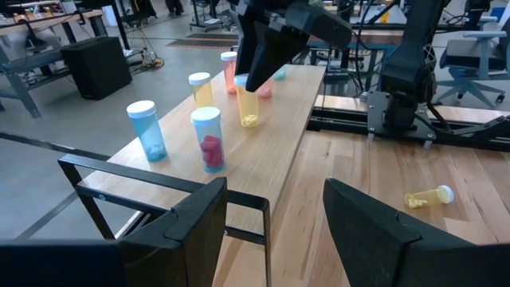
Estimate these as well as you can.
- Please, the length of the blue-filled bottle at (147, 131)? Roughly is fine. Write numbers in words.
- sixty-four millimetres
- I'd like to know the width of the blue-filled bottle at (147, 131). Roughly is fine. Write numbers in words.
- twenty-two millimetres
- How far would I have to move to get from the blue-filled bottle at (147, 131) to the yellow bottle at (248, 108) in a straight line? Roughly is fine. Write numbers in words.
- one hundred sixteen millimetres
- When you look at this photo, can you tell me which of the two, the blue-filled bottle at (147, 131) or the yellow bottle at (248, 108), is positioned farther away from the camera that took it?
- the yellow bottle
